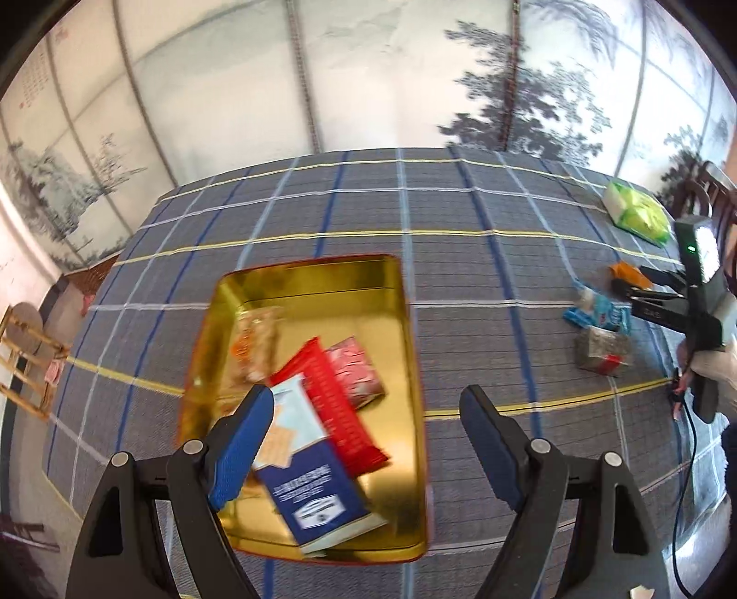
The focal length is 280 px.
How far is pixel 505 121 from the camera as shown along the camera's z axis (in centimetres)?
52.4

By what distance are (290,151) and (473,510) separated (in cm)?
81.4

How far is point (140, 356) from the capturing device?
26.5 centimetres

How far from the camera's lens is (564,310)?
0.25 metres

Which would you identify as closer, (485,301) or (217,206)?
(485,301)

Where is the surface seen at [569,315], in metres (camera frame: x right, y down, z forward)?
(0.210, 0.003, 0.239)

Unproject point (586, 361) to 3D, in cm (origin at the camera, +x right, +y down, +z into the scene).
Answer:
(20.1, 4.4, 20.0)

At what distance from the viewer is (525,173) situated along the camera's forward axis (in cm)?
42.4

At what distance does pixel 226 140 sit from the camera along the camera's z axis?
60.9 cm

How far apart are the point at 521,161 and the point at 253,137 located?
2.172ft

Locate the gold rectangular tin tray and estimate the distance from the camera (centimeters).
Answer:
(384,315), 26.8 centimeters

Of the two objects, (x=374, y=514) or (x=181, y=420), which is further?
(x=181, y=420)

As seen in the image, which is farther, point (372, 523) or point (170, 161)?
point (170, 161)

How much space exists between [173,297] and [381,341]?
0.924 feet

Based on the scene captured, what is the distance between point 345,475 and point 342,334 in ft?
0.43

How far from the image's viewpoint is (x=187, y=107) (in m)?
0.50

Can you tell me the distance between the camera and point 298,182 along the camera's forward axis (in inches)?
17.47

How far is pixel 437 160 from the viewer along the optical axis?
1.499ft
